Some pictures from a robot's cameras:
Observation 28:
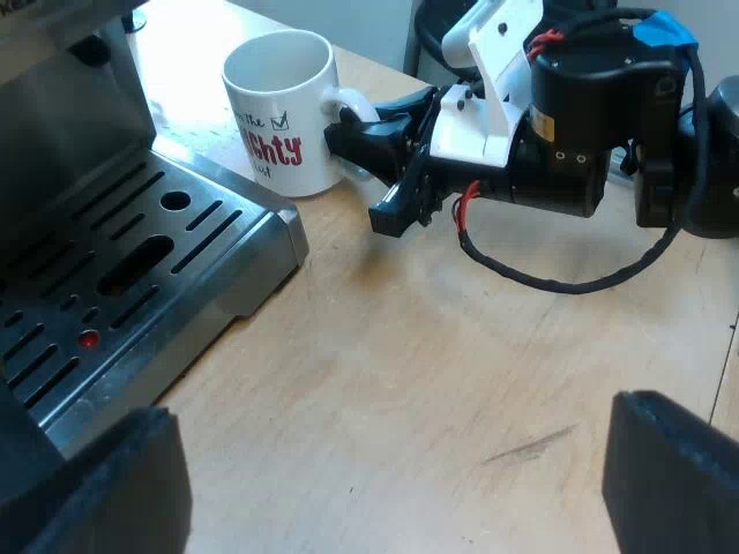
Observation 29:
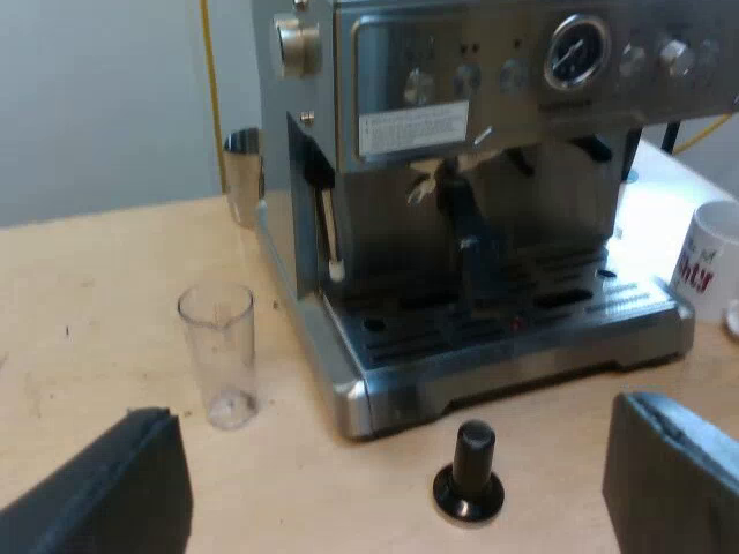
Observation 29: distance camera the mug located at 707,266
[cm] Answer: 63.3cm
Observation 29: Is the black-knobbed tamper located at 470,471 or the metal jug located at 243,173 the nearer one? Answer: the black-knobbed tamper
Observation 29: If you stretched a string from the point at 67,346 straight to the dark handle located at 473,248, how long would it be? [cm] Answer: 39.4cm
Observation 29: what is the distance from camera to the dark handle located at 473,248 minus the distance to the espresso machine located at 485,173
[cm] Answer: -18.0cm
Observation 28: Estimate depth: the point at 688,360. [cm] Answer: 48.6cm
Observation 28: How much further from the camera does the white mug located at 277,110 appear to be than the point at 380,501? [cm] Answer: 7.0cm
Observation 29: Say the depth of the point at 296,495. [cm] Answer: 49.5cm
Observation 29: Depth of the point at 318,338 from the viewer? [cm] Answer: 55.5cm
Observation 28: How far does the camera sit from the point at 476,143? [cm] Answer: 40.9cm
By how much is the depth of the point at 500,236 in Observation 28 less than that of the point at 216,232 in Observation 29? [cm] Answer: 22.2cm
